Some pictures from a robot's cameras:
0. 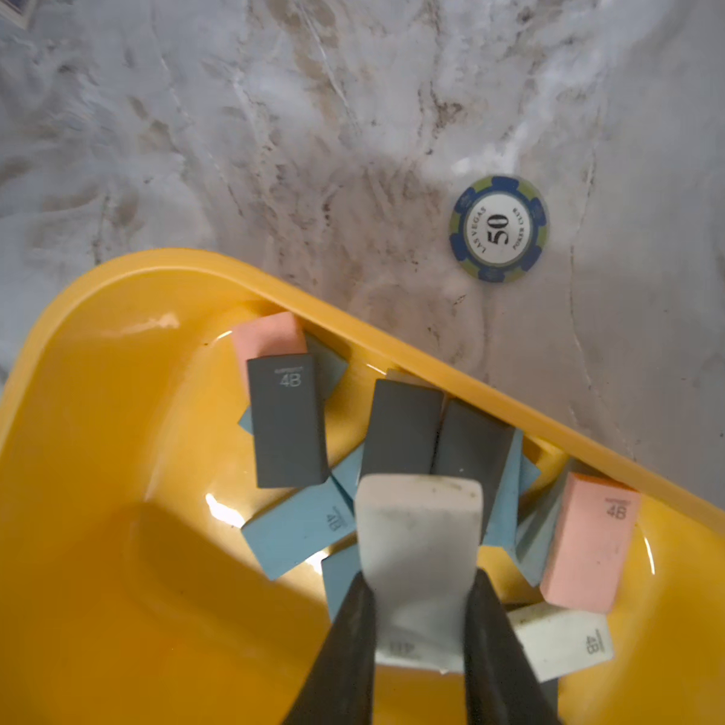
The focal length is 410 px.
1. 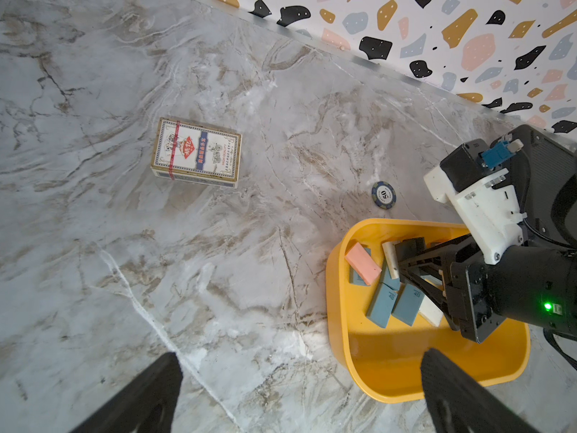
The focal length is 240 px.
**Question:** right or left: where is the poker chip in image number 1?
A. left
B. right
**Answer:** B

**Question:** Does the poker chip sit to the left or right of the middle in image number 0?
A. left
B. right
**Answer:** B

